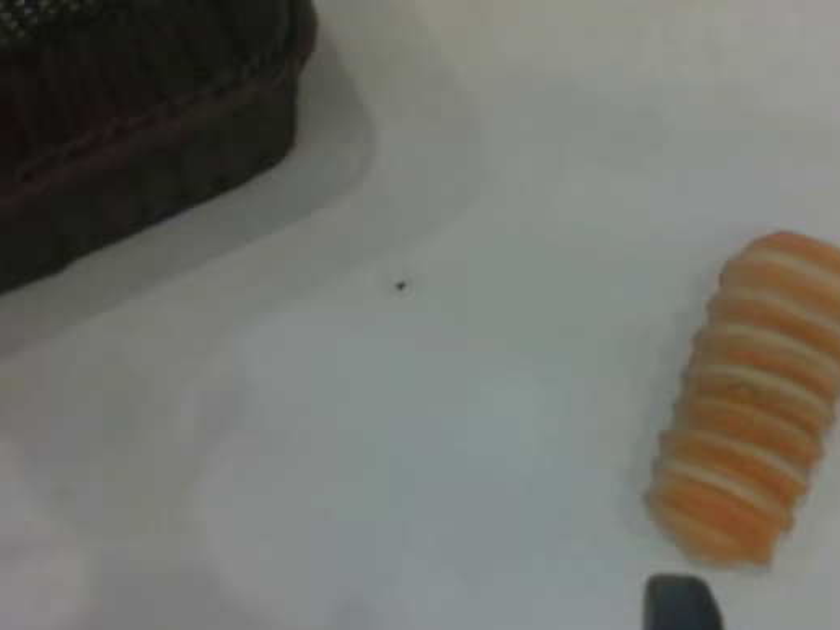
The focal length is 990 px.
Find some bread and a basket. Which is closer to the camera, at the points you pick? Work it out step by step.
Bread: pixel (767, 373), depth ≈ 39.7 cm
Basket: pixel (116, 139), depth ≈ 44.7 cm
Depths: 39.7 < 44.7
Answer: bread
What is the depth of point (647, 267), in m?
0.472
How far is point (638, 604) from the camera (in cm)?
41.4
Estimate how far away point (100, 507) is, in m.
0.465
